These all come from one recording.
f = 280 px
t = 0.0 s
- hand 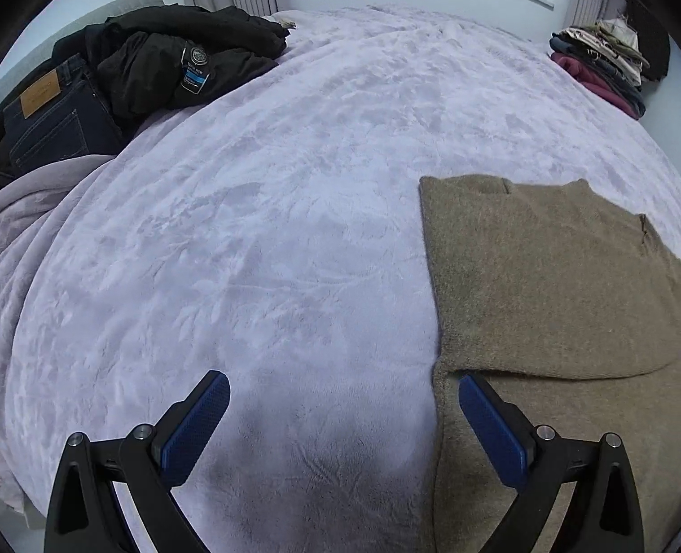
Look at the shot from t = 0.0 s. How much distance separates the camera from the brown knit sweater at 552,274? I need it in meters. 0.157
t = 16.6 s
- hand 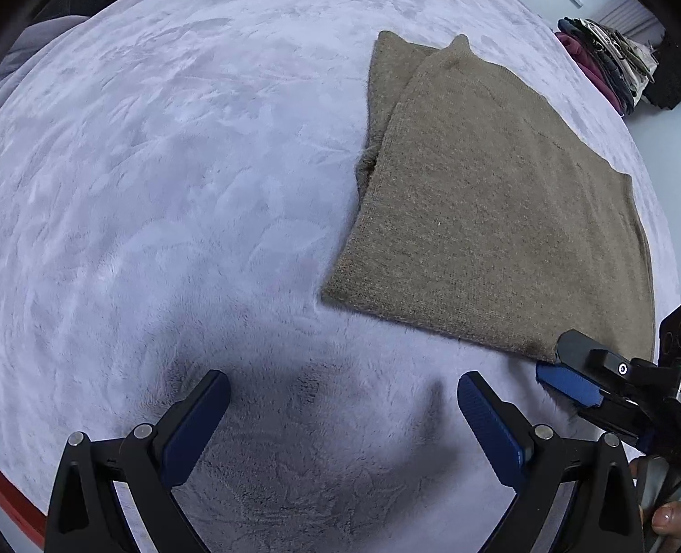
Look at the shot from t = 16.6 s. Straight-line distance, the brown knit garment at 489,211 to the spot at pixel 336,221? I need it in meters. 0.093
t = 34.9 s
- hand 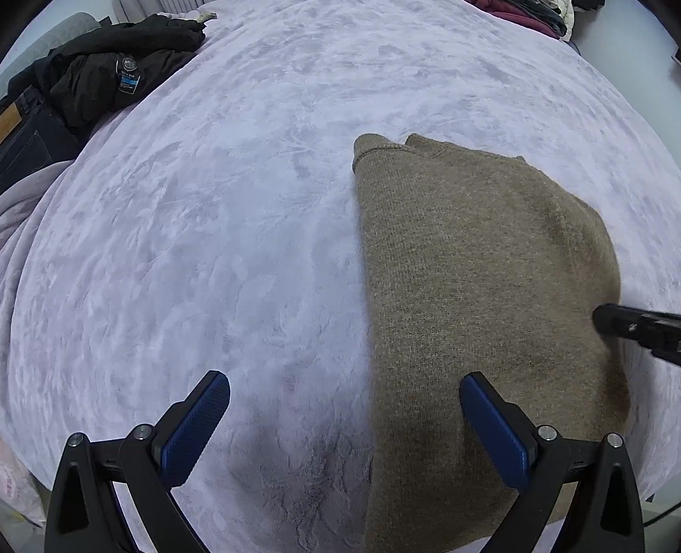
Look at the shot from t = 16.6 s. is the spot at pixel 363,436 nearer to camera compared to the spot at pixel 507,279 yes
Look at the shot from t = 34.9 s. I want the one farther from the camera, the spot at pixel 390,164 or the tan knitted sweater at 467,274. spot at pixel 390,164
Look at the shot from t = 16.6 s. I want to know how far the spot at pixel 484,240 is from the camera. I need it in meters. 0.138
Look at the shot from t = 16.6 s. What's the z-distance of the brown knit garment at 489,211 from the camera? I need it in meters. 0.144
